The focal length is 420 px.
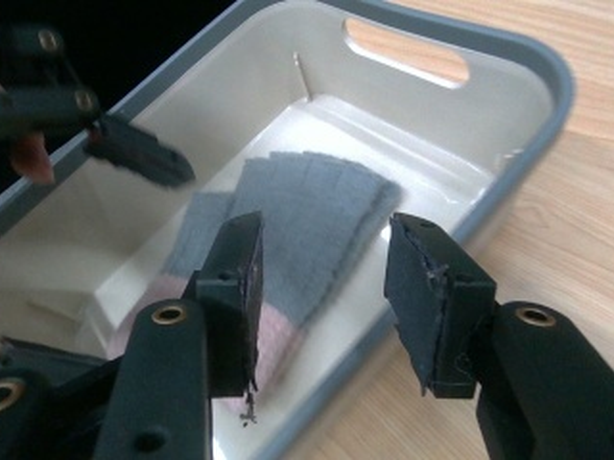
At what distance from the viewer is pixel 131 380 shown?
53 mm

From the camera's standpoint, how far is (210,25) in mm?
248

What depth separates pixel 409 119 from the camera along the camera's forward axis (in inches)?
10.45

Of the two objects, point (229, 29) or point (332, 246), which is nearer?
point (332, 246)

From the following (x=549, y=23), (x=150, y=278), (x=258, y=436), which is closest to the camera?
(x=258, y=436)

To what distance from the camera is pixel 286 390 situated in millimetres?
218

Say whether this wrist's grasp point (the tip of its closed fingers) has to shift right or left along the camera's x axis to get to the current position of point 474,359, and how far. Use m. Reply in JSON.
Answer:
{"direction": "right", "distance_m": 0.026}

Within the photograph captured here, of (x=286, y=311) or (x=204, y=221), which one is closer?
(x=286, y=311)

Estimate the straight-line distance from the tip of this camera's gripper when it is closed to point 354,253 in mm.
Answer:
124

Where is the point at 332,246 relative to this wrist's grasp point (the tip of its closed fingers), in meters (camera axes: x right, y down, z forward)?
(0.011, 0.002, 0.115)

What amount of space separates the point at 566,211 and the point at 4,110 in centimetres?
26.0

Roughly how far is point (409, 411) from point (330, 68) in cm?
21.5

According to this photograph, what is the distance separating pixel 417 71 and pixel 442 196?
0.238 feet

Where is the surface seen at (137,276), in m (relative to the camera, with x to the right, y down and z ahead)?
(-0.114, 0.032, 0.275)

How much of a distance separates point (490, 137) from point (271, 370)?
6.64 inches

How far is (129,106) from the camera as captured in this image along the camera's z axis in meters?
0.233

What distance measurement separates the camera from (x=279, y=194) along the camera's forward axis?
0.821ft

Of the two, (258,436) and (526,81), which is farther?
(258,436)

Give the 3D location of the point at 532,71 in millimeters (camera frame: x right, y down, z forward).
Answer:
(95, -67, 181)

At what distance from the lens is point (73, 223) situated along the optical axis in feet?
0.794

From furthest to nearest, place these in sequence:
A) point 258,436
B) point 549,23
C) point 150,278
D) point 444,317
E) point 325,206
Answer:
point 549,23, point 150,278, point 325,206, point 258,436, point 444,317

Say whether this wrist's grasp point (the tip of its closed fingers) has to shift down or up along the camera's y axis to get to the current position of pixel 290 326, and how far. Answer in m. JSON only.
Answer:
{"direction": "down", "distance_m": 0.042}

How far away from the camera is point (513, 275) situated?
0.221 m

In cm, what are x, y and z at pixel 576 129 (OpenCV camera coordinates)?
(15.9, -6.0, 25.4)

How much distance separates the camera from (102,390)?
60mm

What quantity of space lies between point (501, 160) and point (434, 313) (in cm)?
18.8

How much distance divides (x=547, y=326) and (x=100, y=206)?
247mm
